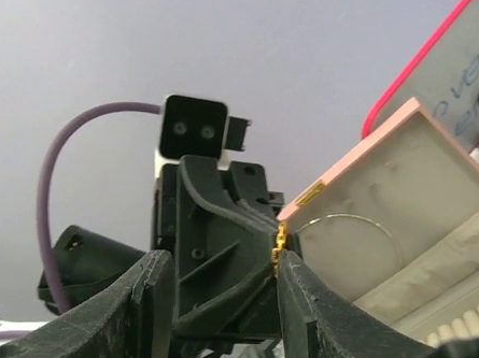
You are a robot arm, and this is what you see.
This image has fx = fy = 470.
- forward distance from the jaw tips along the gripper's pointing direction to the pink box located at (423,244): 0.165m.
- hand lateral shift for the lid: Right by 0.155m.
- camera-to-lid distance: 0.418m.
